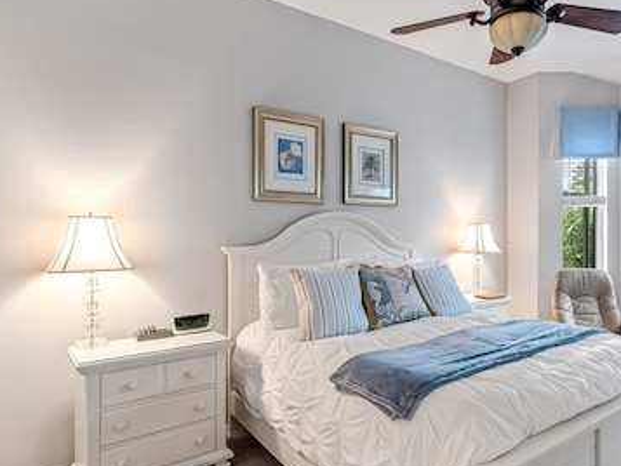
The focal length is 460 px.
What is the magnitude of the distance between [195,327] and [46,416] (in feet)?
2.64

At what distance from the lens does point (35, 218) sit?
2.64 m

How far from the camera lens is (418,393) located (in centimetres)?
160

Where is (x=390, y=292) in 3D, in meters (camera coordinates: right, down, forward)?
(0.52, 0.37, 2.79)

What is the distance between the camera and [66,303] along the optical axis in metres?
2.71

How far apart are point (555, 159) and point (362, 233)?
219 cm

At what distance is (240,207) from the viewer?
3128 millimetres

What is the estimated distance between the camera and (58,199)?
2684 millimetres

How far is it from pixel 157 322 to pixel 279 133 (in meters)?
1.40

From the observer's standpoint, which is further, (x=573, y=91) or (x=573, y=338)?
(x=573, y=91)

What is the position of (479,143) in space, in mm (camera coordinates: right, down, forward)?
(1652, -868, 4207)

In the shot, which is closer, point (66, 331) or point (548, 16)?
point (548, 16)

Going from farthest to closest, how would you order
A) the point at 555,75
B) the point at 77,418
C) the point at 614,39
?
1. the point at 555,75
2. the point at 614,39
3. the point at 77,418

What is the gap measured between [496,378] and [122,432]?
177cm

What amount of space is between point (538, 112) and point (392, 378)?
3.47 m

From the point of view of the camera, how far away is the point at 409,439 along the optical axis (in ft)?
5.10

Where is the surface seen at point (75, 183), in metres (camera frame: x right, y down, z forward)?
(-1.18, -0.26, 2.72)

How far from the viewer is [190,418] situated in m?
2.53

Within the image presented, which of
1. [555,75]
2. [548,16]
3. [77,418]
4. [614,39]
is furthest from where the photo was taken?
[555,75]

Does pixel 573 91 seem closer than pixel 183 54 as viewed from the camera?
No

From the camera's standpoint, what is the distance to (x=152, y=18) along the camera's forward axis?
2883 mm

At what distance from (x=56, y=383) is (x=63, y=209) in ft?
2.96

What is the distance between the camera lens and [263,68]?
319cm
